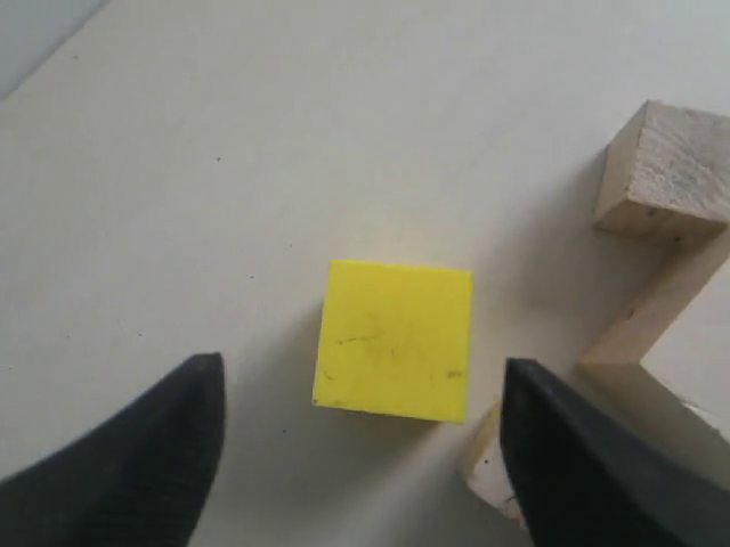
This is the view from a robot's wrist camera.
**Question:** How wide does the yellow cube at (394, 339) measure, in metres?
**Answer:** about 0.059 m

